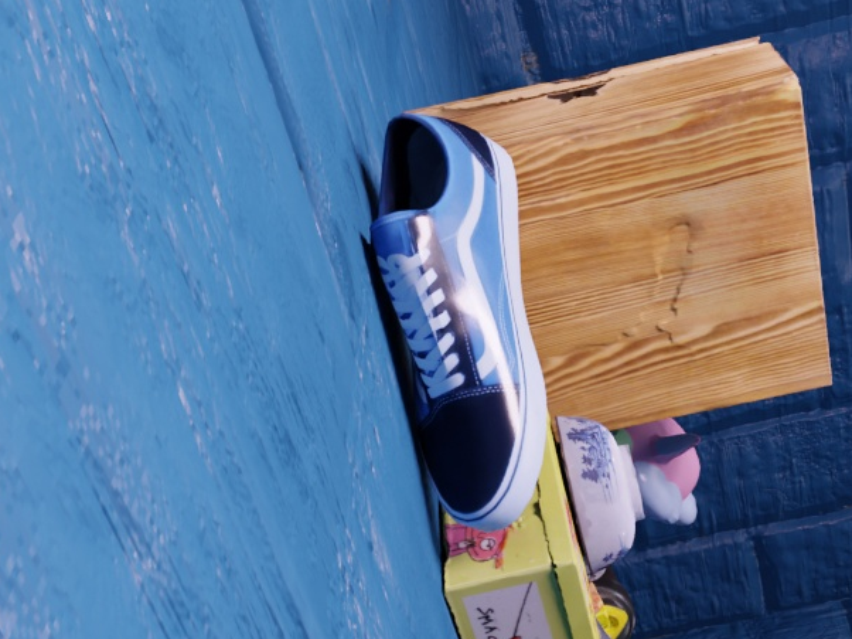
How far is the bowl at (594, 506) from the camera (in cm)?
89.3
